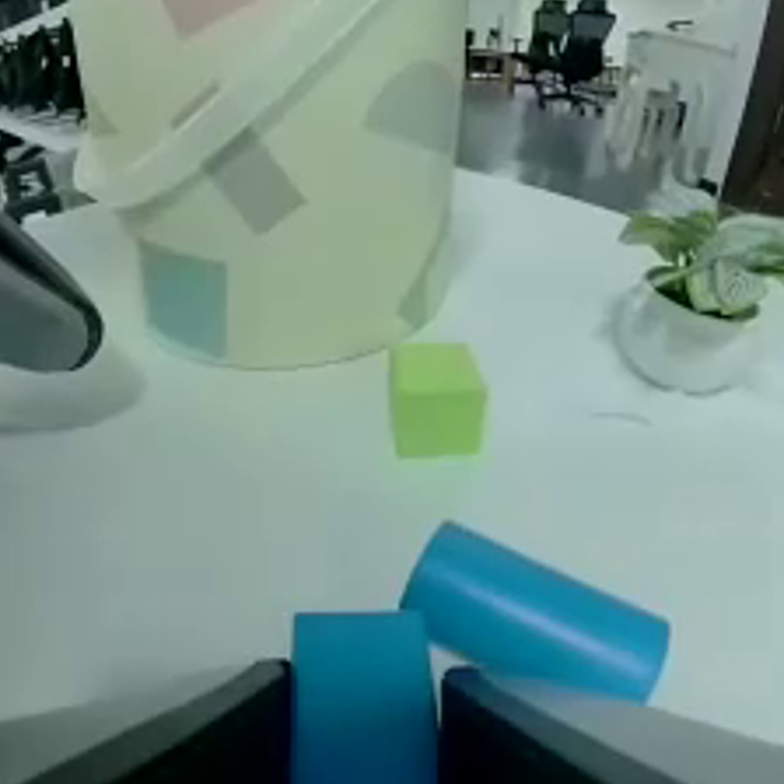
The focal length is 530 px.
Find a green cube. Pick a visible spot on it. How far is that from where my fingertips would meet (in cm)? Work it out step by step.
Where the fingertips would meet: pixel (340, 662), depth ~ 10.7 cm
Green cube: pixel (435, 397), depth ~ 17.1 cm
Forward = object depth - fingertip depth = 17.1 - 10.7 = 6.4 cm
Right of the fingertips ~ 2.7 cm
Down from the fingertips ~ -5.8 cm
Straight-line distance = sqrt(forward**2 + right**2 + down**2) = sqrt(6.4**2 + 2.7**2 + (-5.8)**2) = 9.0 cm
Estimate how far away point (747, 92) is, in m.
1.861
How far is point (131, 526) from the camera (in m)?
0.164
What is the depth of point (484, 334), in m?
0.254
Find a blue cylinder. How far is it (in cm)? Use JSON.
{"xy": [537, 614], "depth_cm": 11.3}
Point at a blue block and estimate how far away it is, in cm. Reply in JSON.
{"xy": [369, 757], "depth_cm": 9.7}
